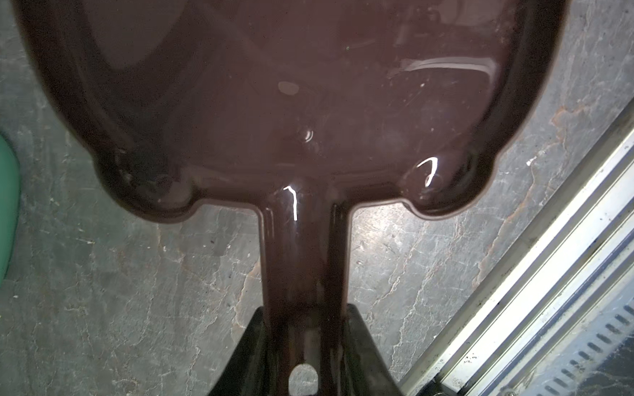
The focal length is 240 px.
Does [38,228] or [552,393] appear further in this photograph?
[552,393]

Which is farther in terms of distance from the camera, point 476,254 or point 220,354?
point 220,354

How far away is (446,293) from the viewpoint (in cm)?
23.0

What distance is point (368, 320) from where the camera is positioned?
237 mm

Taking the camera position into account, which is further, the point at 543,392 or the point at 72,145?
the point at 543,392

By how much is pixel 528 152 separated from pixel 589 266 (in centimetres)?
11.6

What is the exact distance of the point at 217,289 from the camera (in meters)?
0.227

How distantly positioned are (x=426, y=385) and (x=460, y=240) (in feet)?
0.478

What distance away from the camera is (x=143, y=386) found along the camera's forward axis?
0.831 ft

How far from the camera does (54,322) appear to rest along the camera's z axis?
23.3cm

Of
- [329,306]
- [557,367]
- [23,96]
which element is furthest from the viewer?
[557,367]

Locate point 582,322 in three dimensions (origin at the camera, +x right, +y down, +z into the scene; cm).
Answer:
(24.0, 10.6, 23.6)

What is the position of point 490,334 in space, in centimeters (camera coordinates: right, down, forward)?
(16.3, 11.9, 24.2)

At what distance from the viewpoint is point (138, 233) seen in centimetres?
21.2

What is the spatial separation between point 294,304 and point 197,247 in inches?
6.73

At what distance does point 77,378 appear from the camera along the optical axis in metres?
0.251

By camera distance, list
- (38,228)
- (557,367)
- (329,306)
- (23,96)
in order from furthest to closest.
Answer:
1. (557,367)
2. (38,228)
3. (23,96)
4. (329,306)

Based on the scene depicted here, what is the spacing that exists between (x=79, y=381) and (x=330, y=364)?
341mm

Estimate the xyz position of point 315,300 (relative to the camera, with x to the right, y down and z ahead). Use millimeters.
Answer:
(-1, 31, 80)

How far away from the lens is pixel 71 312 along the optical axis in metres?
0.231

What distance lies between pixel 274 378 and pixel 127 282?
23.1 centimetres

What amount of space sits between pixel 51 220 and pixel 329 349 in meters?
0.279

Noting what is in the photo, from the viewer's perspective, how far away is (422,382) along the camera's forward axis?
0.837 feet
